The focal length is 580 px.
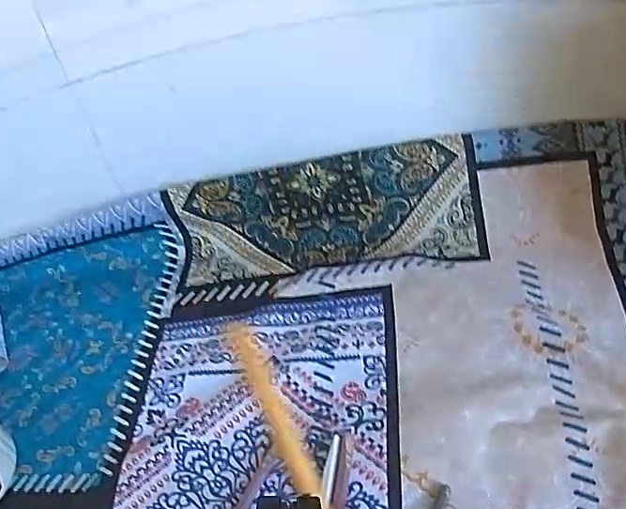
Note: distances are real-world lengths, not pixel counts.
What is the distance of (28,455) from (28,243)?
210 mm

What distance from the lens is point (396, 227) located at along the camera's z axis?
1.513 feet

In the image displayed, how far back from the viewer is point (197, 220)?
48.1cm

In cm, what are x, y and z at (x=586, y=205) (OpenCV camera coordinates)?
(20.8, -4.5, 41.0)

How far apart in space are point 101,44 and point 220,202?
0.161 m

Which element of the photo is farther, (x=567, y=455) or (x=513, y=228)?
(x=513, y=228)

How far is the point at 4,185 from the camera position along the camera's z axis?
0.486m

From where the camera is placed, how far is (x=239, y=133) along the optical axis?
1.474 feet

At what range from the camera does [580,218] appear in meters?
0.411

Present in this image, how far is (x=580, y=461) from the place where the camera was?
0.912 ft

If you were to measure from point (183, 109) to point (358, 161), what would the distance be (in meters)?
0.141

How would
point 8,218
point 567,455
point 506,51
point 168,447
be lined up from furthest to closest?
point 8,218
point 506,51
point 168,447
point 567,455

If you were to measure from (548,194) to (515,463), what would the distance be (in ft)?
0.730

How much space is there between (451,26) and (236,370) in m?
0.284

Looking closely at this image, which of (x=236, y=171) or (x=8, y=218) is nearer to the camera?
(x=236, y=171)

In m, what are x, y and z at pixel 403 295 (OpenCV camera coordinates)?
(0.063, 0.028, 0.401)

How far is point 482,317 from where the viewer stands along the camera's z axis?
0.367 meters

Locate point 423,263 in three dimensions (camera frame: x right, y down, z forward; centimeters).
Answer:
(8.0, 0.5, 41.6)

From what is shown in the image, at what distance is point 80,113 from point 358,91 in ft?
0.727

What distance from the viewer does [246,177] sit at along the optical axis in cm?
45.4

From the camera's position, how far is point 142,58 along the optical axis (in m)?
0.410

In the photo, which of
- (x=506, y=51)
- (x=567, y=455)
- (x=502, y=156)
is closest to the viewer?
(x=567, y=455)
